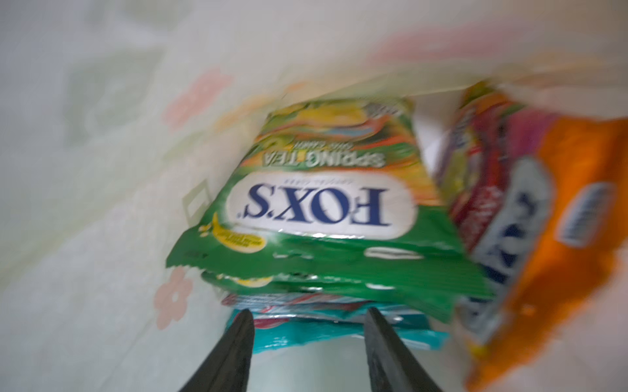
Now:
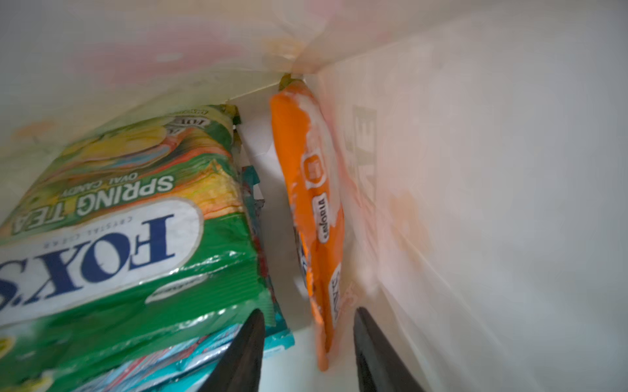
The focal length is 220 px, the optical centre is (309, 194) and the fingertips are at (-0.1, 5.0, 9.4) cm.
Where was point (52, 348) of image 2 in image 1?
[299, 259]
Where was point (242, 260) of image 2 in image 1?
[453, 254]
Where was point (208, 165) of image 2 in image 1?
[411, 154]
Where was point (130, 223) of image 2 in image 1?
[350, 185]
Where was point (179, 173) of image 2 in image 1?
[387, 154]
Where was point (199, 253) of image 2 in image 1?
[413, 232]
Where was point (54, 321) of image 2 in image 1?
[290, 239]
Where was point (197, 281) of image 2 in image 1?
[411, 256]
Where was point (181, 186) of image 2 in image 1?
[391, 166]
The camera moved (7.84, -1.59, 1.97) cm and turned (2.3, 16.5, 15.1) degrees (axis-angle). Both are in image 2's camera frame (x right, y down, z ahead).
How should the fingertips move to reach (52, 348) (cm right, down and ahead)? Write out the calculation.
Match in image 1: (299, 259)
Lens distortion: small
Without the rotation = (299, 259) rotated by (-2.3, -16.5, -15.1) degrees = (253, 281)
Disparity in x = 253 - 52 = 201 px
Pixels from centre = 253 - 309 = -56 px
Depth = (focal length * move right - pixels from centre * move ahead) / disparity = (220 * 7.84 - (-56) * 1.97) / 201 = (1724.8 - (-110.32)) / 201 = 1835.12 / 201 = 9.1 cm
Right of the camera ~ -10.7 cm
Down from the camera ~ 6.0 cm
From the fingertips = (right, down, depth) - fingertips = (-10.7, 6.0, 9.1) - (-0.1, 5.0, 9.4) = (-10.6, 1.0, -0.3) cm
Between the fingers? no
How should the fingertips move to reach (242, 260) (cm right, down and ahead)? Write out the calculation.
Match in image 1: (453, 254)
Lens distortion: small
Without the rotation = (453, 254) rotated by (-2.3, -16.5, -15.1) degrees = (386, 228)
Disparity in x = 386 - 242 = 144 px
Pixels from centre = 386 - 309 = 77 px
Depth = (focal length * move right - pixels from centre * move ahead) / disparity = (220 * 7.84 - 77 * 1.97) / 144 = (1724.8 - 151.69) / 144 = 1573.11 / 144 = 10.9 cm
Right of the camera ~ -3.3 cm
Down from the camera ~ 3.1 cm
From the fingertips = (right, down, depth) - fingertips = (-3.3, 3.1, 10.9) - (-0.1, 5.0, 9.4) = (-3.2, -1.9, 1.5) cm
Between the fingers? no
